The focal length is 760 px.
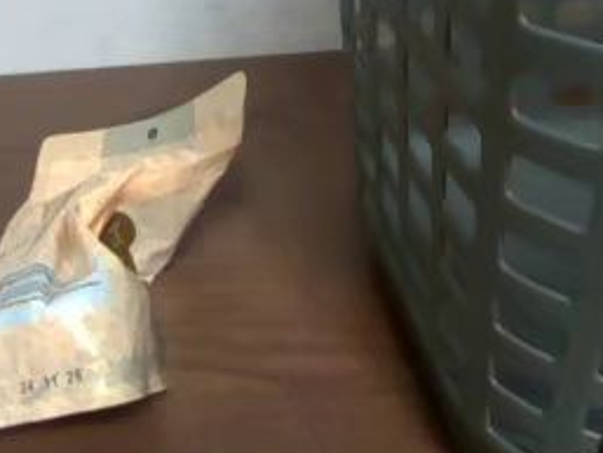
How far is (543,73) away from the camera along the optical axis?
0.18 m

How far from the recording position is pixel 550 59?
0.580 ft

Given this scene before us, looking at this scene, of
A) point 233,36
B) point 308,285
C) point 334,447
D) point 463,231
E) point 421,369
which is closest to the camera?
point 463,231

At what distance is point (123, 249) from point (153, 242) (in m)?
0.02

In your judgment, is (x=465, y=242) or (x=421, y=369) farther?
(x=421, y=369)

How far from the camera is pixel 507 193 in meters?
0.21

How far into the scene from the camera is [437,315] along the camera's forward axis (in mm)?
295

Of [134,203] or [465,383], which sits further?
[134,203]

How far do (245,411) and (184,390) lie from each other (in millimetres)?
28

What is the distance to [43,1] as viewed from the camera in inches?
22.45

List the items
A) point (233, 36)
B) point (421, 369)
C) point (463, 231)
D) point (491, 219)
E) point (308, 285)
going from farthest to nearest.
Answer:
point (233, 36) → point (308, 285) → point (421, 369) → point (463, 231) → point (491, 219)

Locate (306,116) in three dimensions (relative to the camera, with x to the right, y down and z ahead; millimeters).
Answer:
(1, -77, 541)

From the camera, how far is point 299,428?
0.32m

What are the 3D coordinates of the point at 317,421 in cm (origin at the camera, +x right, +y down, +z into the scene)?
(0.5, 7.9, 32.1)

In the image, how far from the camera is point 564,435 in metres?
0.25

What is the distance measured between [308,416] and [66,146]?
24.0 cm

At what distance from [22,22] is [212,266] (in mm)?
310

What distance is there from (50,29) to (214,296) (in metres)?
0.32

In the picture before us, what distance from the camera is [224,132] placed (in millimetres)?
402

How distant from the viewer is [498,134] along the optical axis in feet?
0.66

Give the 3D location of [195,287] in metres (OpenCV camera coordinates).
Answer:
(-0.054, 0.031, 0.386)

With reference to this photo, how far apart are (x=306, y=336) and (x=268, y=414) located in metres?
0.05

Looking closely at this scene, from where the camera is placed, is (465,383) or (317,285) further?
(317,285)
